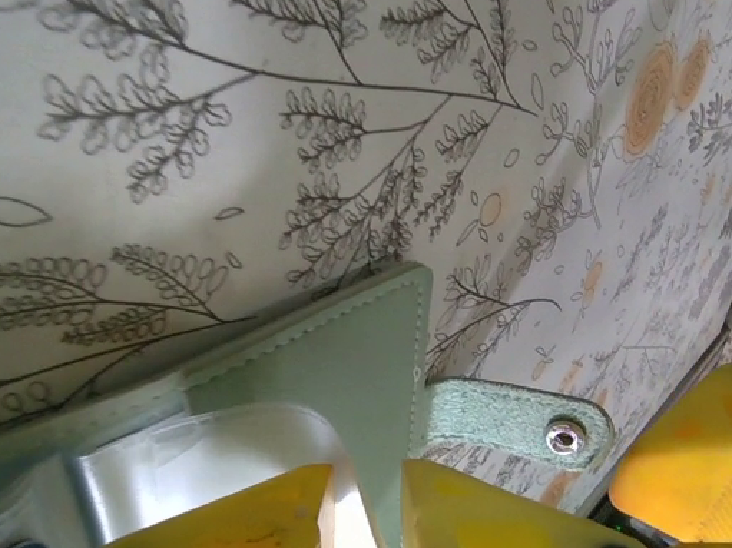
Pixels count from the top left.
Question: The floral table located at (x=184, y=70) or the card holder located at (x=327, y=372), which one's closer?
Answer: The floral table

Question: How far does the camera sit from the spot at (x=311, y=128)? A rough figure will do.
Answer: About 9 cm

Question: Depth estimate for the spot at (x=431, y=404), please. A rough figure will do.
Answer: About 15 cm

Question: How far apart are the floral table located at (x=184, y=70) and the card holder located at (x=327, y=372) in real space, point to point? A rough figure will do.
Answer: About 6 cm

